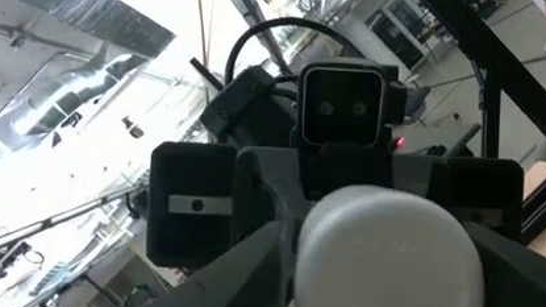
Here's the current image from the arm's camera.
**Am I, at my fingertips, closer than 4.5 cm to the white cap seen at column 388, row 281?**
yes

